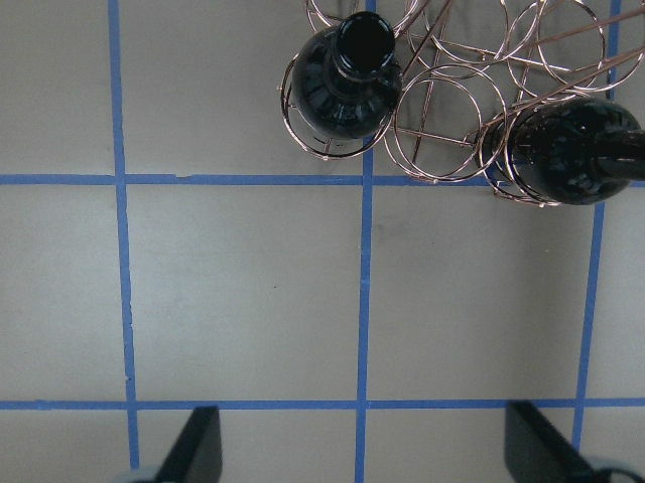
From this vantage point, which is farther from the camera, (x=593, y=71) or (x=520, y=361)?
(x=520, y=361)

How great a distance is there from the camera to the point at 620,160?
0.860ft

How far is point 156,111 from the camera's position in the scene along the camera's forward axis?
450 mm

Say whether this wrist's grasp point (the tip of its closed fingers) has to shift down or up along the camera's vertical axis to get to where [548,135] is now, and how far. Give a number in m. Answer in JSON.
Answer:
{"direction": "up", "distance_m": 0.129}

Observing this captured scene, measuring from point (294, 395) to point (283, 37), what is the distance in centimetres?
36.3

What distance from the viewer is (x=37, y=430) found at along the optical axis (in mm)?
495

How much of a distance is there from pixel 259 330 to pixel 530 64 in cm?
37.9

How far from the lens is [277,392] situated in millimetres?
495

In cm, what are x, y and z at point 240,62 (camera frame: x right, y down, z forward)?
(-8.4, -16.8, 44.5)

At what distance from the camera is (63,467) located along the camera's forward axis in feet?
1.65

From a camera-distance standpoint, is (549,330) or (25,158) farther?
(549,330)

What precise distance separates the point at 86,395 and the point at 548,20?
1.978 feet

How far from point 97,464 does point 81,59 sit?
1.379ft

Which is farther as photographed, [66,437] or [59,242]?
[66,437]

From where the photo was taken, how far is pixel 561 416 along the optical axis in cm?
50.6

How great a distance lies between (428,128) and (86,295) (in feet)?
1.26

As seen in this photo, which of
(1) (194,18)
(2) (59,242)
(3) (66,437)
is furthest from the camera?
(3) (66,437)

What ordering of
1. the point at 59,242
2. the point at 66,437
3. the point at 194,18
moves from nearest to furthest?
the point at 194,18, the point at 59,242, the point at 66,437

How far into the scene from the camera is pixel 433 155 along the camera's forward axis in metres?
0.46

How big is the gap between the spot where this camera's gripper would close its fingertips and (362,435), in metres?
0.38

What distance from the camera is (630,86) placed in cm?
45.6

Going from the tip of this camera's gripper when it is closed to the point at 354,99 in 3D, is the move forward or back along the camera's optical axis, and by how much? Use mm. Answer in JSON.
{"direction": "forward", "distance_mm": 114}

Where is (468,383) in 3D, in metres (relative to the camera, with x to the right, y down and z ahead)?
(0.149, 0.156, 0.497)

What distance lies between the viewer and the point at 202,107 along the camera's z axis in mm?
450

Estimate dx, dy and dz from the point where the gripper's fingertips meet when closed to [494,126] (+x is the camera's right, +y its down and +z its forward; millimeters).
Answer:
(133, -158, 245)

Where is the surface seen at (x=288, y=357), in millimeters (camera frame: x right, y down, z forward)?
(-42, 126, 489)

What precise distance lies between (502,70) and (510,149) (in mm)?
142
